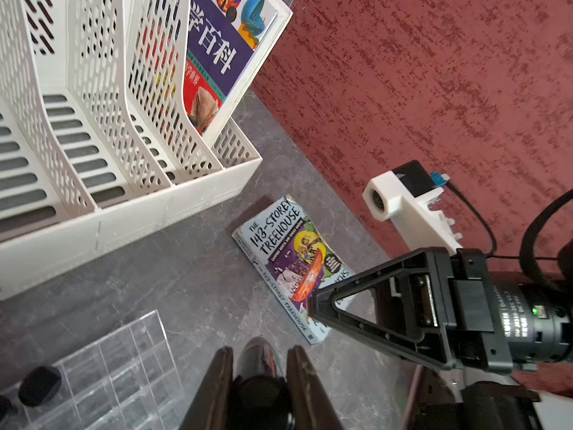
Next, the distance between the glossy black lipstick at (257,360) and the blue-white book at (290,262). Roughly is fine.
Roughly 33 cm in a straight line.
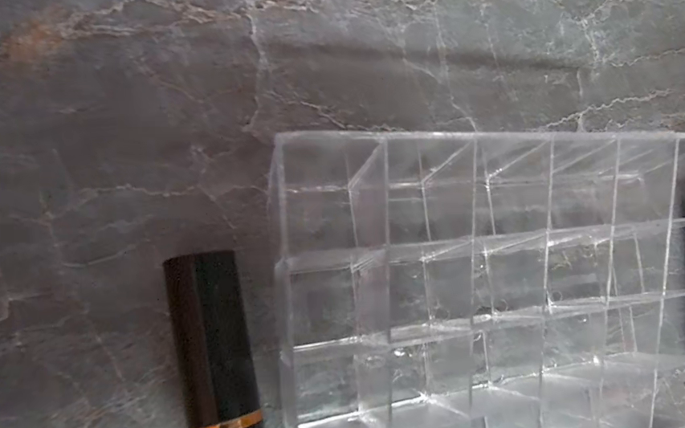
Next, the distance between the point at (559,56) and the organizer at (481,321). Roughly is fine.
Roughly 12 cm in a straight line.
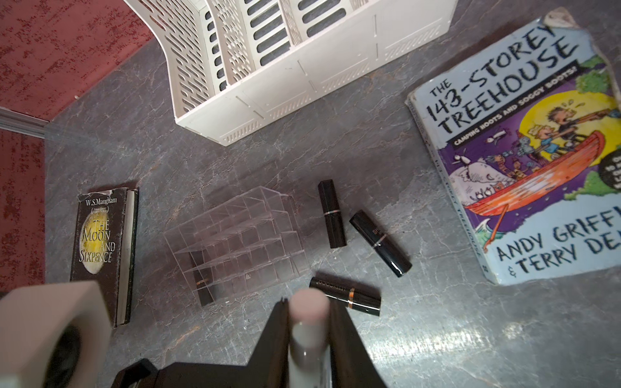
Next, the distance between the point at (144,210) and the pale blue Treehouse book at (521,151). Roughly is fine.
Roughly 52 cm in a straight line.
